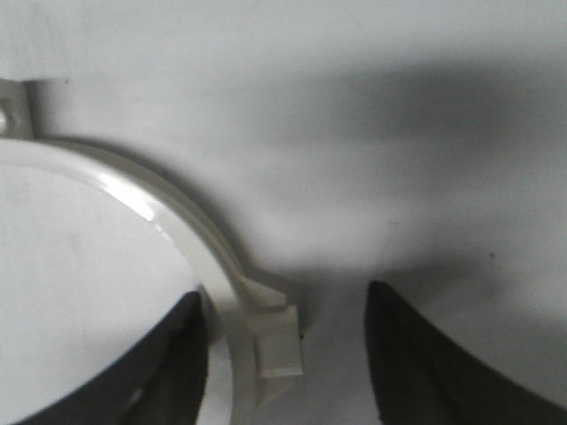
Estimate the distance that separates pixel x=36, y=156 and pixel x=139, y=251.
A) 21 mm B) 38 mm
B) 38 mm

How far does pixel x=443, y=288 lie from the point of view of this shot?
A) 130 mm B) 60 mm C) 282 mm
A) 130 mm

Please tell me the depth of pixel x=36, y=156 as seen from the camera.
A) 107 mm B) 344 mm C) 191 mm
A) 107 mm

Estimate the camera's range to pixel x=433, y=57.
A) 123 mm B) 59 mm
A) 123 mm

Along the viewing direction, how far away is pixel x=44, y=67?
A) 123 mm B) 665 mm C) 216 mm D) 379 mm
A) 123 mm

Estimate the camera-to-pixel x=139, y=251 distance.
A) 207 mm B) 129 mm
B) 129 mm

